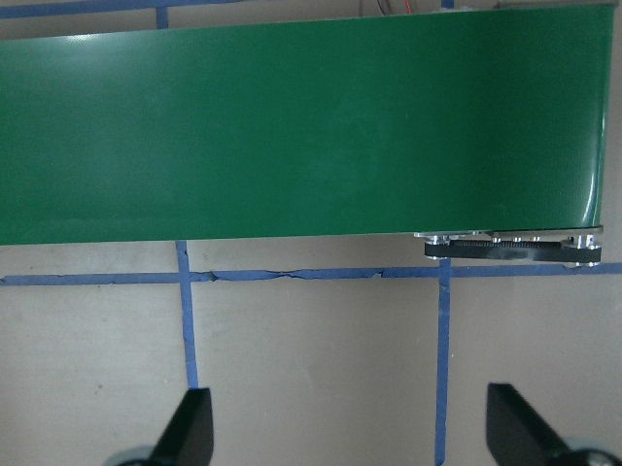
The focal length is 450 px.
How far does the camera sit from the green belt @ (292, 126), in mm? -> 325 mm
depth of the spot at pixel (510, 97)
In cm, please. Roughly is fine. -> 31 cm
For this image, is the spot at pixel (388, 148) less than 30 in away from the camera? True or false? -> True
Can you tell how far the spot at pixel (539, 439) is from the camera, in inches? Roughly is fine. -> 4 in
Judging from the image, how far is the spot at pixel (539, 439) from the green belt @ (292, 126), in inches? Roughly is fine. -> 10 in
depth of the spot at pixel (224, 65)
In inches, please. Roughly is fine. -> 13 in
